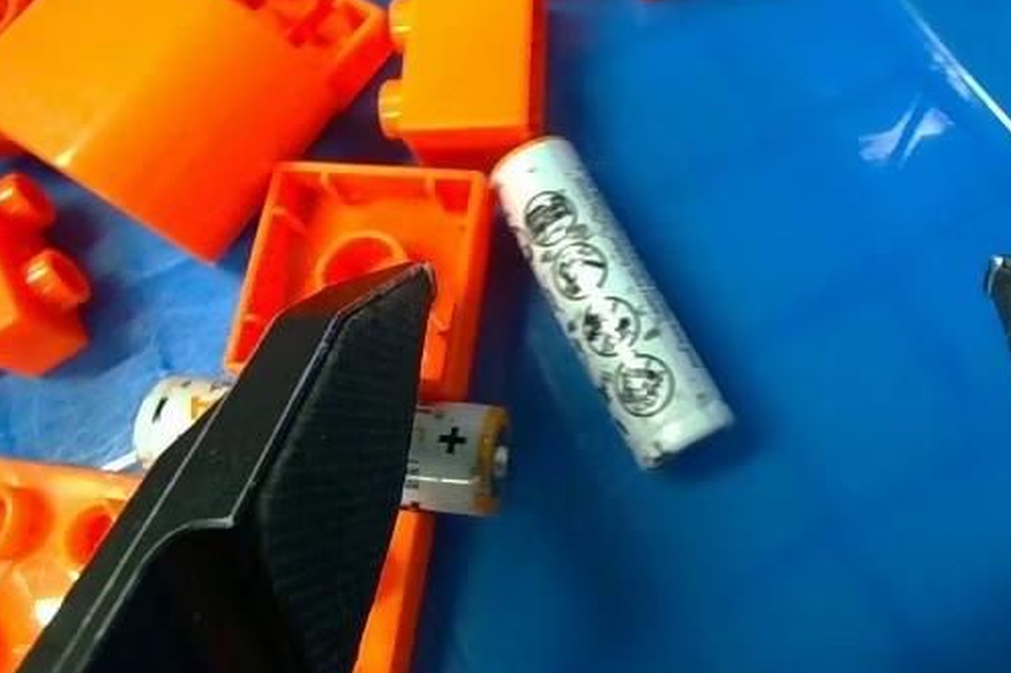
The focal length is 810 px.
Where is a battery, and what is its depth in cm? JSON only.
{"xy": [611, 299], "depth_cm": 11.4}
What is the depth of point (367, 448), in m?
0.079
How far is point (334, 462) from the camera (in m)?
0.071
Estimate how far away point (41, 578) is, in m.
0.102
